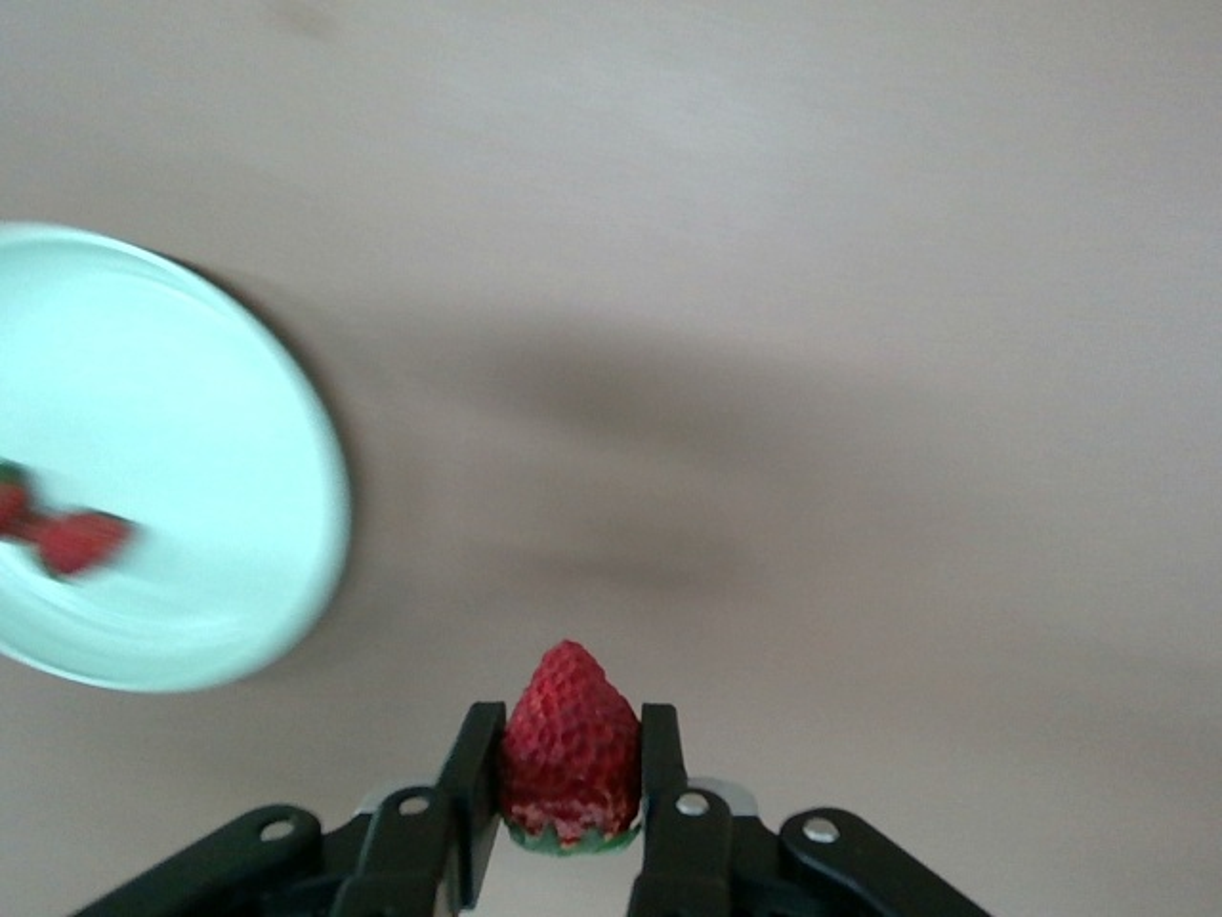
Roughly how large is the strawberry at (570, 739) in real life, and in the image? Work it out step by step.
Physical size: about 4.1 cm
Edge pixels: (570, 640), (570, 853)
Apparent size = 853 - 640 = 213 px
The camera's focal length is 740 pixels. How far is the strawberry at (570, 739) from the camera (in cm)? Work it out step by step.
Distance = focal length * physical size / apparent size = 740 * 4.1 / 213 = 14.2 cm
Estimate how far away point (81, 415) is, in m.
0.32
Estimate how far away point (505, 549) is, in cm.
33.5
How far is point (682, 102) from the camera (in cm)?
27.8
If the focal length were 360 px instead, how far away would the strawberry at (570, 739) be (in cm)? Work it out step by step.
Distance = focal length * physical size / apparent size = 360 * 4.1 / 213 = 6.9 cm
